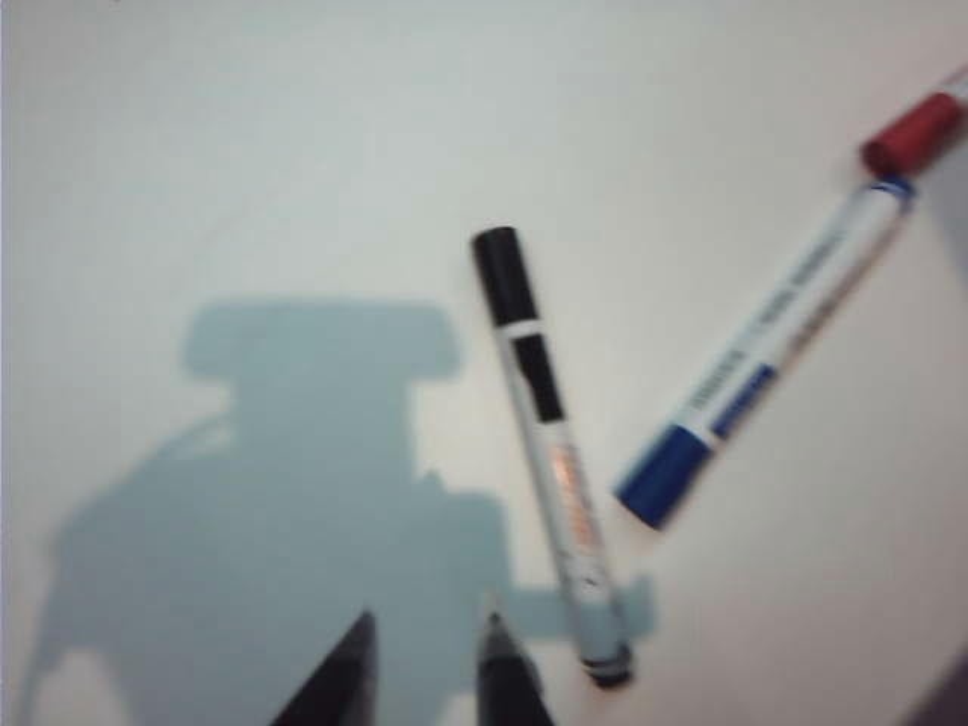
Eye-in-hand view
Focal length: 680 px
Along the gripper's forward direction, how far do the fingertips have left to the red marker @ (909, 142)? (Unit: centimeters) 17.6 centimeters
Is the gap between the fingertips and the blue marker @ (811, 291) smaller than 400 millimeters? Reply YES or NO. YES
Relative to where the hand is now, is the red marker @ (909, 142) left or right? right
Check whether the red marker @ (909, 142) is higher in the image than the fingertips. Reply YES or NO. YES
